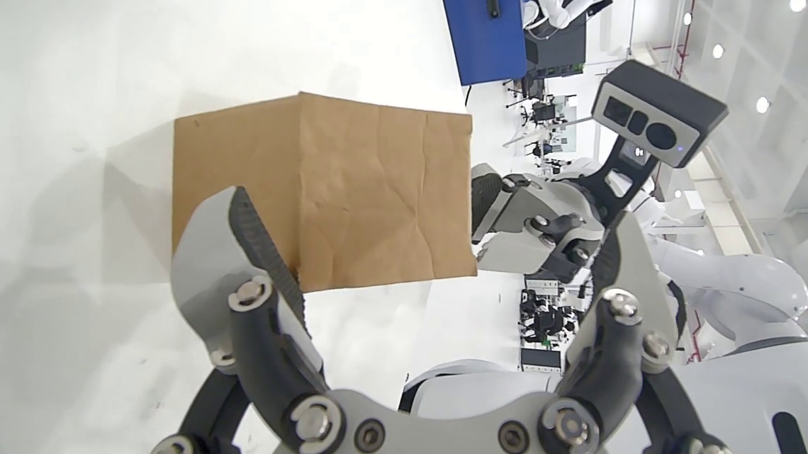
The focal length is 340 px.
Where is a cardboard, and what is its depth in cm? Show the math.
Location: (362, 193)
Edges: (173, 197), (469, 187)
Size in the image = √((469 - 173)² + (197 - 187)²) = 296 px
True size ≈ 14.2 cm
Distance from the camera = focal length · true size / size in the image = 340 · 14.2 / 296 = 16.3 cm
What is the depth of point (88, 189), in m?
0.12
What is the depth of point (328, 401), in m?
0.06
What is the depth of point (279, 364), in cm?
6.7
